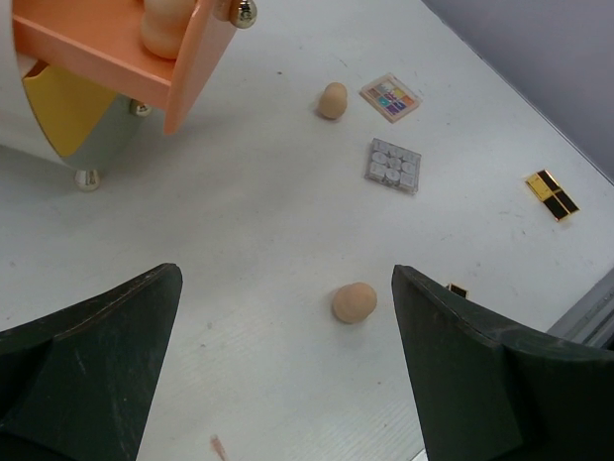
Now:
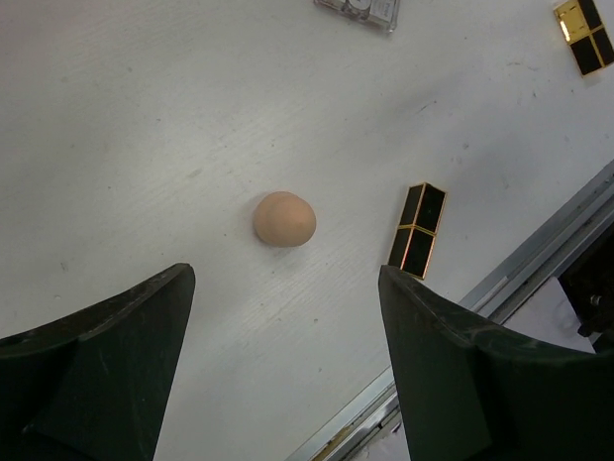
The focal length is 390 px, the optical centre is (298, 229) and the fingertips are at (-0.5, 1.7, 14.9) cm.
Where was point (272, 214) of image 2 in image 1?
[347, 293]
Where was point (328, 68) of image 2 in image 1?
[376, 214]
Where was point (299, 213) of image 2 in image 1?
[366, 289]
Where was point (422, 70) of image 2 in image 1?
[439, 216]
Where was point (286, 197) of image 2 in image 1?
[356, 284]
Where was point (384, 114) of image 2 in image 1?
[416, 241]
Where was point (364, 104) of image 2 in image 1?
[402, 235]
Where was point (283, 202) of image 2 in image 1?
[354, 286]
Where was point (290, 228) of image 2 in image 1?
[361, 299]
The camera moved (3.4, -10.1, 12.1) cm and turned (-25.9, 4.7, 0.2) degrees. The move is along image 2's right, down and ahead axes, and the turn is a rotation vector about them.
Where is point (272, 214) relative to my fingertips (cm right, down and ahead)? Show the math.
Match in image 1: (347, 293)
Lens distortion: small
Corrected for the turn = (347, 293) rotated by (25.9, -4.7, -0.2) degrees = (315, 113)
Parallax in y = 113 − 214 = -101 px
Pixels from centre = 113 − 229 = -116 px
Depth = (focal length × move down − pixels from centre × move ahead) / parallax = (390 × (-10.1) − (-116) × 12.1) / (-101) = (-3939 − (-1403.6)) / (-101) = -2535.4 / (-101) = 25.1 cm
Right of the camera = (x − centre x) × depth / focal length = (272 − 298) × 25.1 / 390 = -1.7 cm
Down from the camera = (y − centre y) × depth / focal length = (214 − 229) × 25.1 / 390 = -1.0 cm
From the fingertips = (right, down, depth) − fingertips = (-1.7, -1.0, 25.1) − (-0.5, 1.7, 14.9) = (-1.2, -2.7, 10.2) cm
Is that point where the fingertips would close? no
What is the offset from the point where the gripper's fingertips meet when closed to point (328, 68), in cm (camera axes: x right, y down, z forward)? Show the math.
Match in image 1: (376, 214)
Lens distortion: small
Corrected for the turn = (376, 214) rotated by (25.9, -4.7, -0.2) degrees = (350, 22)
Parallax in y = 22 − 68 = -46 px
Pixels from centre = 22 − 229 = -207 px
Depth = (focal length × move down − pixels from centre × move ahead) / parallax = (390 × (-10.1) − (-207) × 12.1) / (-46) = (-3939 − (-2504.7)) / (-46) = -1434.3 / (-46) = 31.2 cm
Right of the camera = (x − centre x) × depth / focal length = (328 − 298) × 31.2 / 390 = 2.4 cm
Down from the camera = (y − centre y) × depth / focal length = (68 − 229) × 31.2 / 390 = -12.9 cm
From the fingertips = (right, down, depth) − fingertips = (2.4, -12.9, 31.2) − (-0.5, 1.7, 14.9) = (2.9, -14.6, 16.3) cm
Is that point where the fingertips would close? no
